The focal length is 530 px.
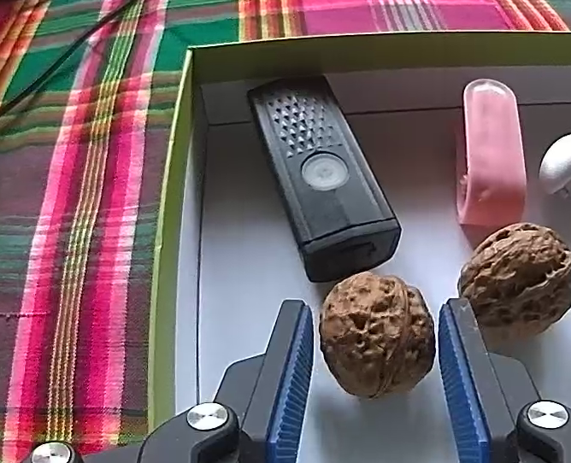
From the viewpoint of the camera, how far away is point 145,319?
147mm

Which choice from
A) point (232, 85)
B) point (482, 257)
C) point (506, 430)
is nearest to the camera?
point (506, 430)

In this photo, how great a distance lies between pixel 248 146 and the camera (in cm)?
17.9

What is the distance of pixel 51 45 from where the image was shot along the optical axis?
231 mm

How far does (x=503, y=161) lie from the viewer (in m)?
0.140

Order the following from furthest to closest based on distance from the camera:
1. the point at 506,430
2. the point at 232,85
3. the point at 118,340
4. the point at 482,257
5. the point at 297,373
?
the point at 232,85 → the point at 118,340 → the point at 482,257 → the point at 297,373 → the point at 506,430

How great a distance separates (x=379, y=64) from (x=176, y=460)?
0.138m

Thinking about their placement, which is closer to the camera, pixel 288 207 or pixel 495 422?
pixel 495 422

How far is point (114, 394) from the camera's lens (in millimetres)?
135

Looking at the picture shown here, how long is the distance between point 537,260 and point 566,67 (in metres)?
0.094

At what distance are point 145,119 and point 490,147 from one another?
0.124m

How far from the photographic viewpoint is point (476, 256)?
12.6 cm

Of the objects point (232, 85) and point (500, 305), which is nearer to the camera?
point (500, 305)

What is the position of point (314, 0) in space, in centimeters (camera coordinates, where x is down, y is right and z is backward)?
(-10.8, 1.2, -23.2)

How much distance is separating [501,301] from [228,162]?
0.325 ft

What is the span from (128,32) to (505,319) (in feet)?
0.674

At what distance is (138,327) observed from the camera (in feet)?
0.478

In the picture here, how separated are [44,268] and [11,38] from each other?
0.492 ft

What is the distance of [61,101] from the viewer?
20.5 centimetres

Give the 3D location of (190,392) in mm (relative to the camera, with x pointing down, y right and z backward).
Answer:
(40, -24, -125)

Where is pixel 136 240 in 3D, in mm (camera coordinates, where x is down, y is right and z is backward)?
(3, -47, -163)

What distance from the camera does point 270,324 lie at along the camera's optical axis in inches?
5.57

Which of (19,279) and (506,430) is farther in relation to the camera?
(19,279)
